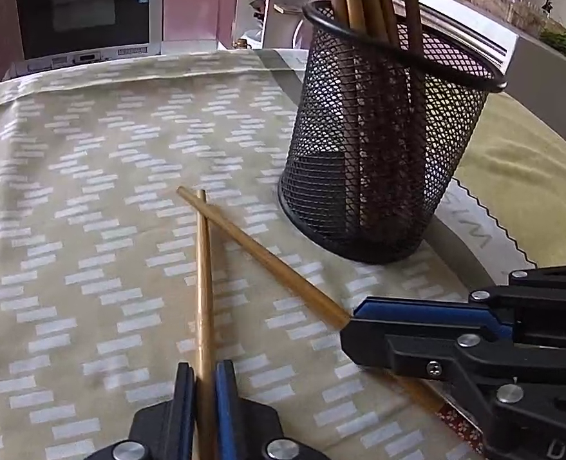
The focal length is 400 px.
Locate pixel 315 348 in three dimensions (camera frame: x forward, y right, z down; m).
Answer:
(0.141, 0.013, 0.043)

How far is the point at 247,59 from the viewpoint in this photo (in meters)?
0.30

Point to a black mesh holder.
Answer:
[384, 158]

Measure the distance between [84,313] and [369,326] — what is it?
101 mm

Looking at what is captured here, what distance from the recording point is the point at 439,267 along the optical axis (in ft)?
0.61

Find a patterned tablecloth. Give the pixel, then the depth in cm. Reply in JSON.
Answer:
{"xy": [20, 255], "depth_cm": 14.0}

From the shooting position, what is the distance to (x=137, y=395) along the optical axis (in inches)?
4.45

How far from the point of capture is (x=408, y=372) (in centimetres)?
11.4

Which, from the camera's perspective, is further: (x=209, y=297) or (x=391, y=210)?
(x=391, y=210)

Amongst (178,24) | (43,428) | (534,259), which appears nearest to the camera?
(43,428)

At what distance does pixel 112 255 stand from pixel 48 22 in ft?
7.40

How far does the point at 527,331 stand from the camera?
0.398 feet

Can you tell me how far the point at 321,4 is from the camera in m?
0.16

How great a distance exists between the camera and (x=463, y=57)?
16.5 centimetres

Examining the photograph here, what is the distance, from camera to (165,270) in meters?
0.15

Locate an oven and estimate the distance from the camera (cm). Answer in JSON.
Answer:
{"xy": [87, 4], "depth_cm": 172.6}

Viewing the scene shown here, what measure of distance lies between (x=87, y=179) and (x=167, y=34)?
7.401 ft

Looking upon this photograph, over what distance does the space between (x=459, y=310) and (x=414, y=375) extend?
1.08 inches

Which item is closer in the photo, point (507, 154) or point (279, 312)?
point (279, 312)

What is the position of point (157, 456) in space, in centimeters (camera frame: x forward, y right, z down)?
(7.2, -2.5, 4.9)
